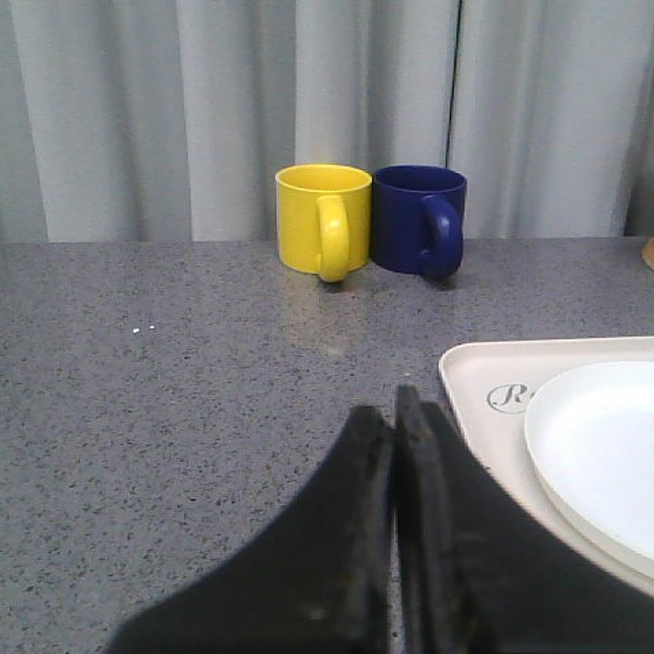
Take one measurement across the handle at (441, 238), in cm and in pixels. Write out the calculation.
Real size ≈ 7.4 cm
Opposite edges: (441, 195), (441, 278)
Size in pixels = 278 − 195 = 83 px
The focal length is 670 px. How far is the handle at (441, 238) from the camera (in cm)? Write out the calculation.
Depth = focal length × real size ÷ size in pixels = 670 × 7.4 ÷ 83 = 59.7 cm
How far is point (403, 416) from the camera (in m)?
0.114
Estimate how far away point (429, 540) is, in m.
0.084
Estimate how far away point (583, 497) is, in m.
0.365
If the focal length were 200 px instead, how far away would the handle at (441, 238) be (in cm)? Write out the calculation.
Depth = focal length × real size ÷ size in pixels = 200 × 7.4 ÷ 83 = 17.8 cm
